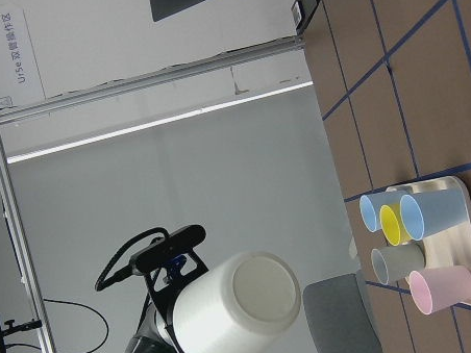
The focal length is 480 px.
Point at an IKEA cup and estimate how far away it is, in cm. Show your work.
Position in the image: (439, 288)
Edges: (439, 268), (446, 307)
Size in the image = sqrt((446 - 439)^2 + (307 - 268)^2) = 40 px
True size ≈ 6.5 cm
Depth = focal length * true size / size in the image = 480 * 6.5 / 40 = 78.0 cm
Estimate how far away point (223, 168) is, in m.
2.608
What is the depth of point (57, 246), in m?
2.615
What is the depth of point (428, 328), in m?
1.029
